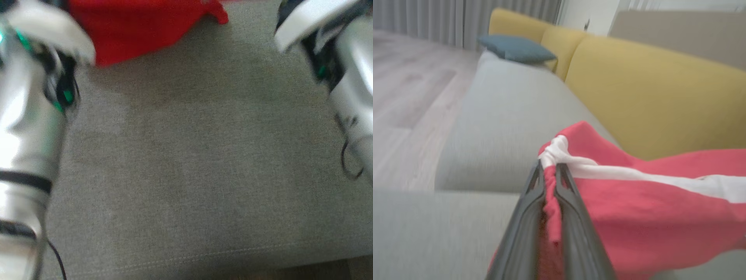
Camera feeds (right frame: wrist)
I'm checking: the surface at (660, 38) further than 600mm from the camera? yes
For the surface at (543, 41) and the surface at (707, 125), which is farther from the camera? surface at (543, 41)
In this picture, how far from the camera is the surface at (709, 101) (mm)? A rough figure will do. 489
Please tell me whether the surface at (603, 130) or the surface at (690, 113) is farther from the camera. surface at (603, 130)
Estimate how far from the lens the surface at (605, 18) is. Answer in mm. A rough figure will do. 1670
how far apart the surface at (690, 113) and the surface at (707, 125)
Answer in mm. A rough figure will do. 51
